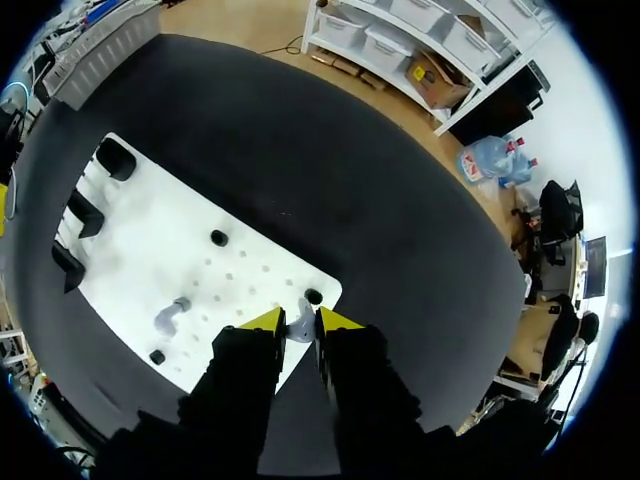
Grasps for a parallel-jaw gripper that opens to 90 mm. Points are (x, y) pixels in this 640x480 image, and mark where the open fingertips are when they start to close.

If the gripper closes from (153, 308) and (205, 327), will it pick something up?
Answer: Yes

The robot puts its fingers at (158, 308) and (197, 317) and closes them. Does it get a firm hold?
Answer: Yes

